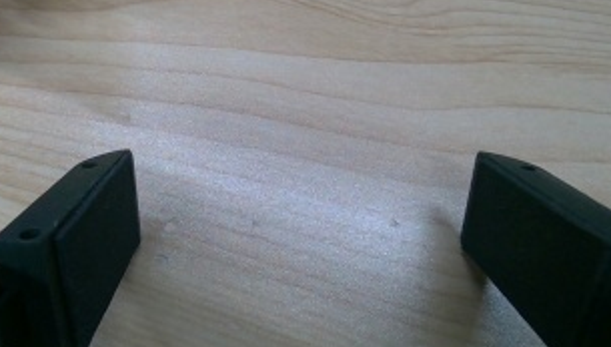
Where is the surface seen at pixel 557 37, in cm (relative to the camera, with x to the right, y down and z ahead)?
(7.6, -4.1, 13.8)

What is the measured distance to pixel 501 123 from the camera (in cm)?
12.2

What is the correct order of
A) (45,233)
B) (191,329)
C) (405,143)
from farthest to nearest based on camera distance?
(405,143), (191,329), (45,233)

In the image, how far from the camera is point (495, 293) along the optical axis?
0.102 metres

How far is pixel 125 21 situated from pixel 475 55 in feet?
0.348

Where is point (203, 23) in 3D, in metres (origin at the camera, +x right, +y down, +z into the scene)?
(-0.032, -0.046, 0.130)

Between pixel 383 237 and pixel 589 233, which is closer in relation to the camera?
pixel 589 233

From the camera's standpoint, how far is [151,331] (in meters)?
0.091

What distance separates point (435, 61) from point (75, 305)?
11.2cm

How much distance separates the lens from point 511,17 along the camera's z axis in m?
0.140

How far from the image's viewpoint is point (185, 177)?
0.107 m

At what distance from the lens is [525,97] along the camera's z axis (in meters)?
0.126

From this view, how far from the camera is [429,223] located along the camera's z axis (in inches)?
4.24

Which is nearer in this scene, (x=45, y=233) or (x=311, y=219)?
(x=45, y=233)

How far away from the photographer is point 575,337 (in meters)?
0.067

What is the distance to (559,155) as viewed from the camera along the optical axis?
0.390ft

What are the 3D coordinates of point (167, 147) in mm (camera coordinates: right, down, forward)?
(-36, -7, 111)

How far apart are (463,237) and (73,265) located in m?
0.083

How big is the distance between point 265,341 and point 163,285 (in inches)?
1.01

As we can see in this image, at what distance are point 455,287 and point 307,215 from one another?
0.121 ft

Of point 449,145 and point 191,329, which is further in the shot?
point 449,145

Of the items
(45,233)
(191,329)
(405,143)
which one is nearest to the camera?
(45,233)

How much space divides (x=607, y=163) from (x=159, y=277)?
116mm
